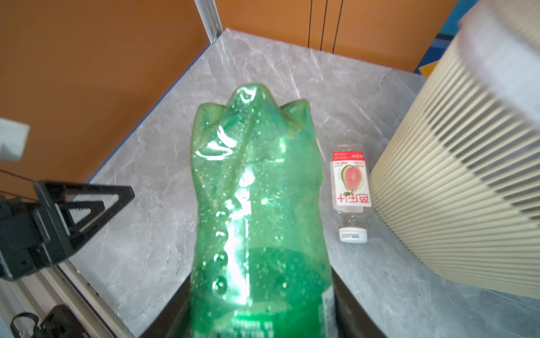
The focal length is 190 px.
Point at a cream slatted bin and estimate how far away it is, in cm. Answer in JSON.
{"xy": [454, 183], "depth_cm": 16.7}
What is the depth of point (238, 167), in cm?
7.1
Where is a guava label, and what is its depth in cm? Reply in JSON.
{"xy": [351, 187], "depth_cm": 30.9}
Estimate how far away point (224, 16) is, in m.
0.621
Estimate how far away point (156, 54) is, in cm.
52.5
